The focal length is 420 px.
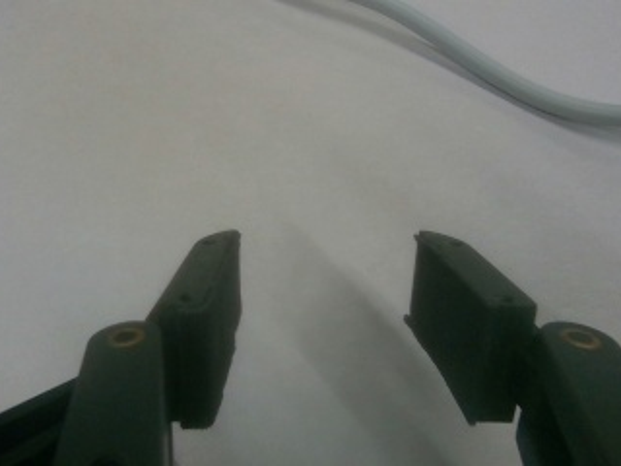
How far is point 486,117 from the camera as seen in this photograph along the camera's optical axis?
0.560 ft

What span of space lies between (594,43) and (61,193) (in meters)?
0.230

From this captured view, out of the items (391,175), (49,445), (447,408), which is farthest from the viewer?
(391,175)

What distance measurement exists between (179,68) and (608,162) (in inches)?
7.06

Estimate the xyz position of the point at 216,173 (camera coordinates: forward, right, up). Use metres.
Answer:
(0.169, -0.038, 0.024)

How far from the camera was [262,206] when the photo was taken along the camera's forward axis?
0.163 metres

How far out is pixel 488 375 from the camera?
7.7 cm

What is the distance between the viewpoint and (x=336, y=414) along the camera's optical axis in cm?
13.5

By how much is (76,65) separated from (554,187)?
0.213 m

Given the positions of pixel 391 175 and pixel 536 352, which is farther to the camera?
pixel 391 175

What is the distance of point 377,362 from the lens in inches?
5.52

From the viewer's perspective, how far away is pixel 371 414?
5.29 inches

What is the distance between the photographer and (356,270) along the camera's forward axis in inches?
5.97

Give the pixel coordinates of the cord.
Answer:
(540, 96)

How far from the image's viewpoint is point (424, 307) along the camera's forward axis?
0.332 ft

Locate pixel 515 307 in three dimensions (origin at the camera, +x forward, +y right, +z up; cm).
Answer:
(7.4, 3.5, -1.3)

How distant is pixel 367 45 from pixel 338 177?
6.6cm

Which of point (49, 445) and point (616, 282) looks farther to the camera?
point (616, 282)
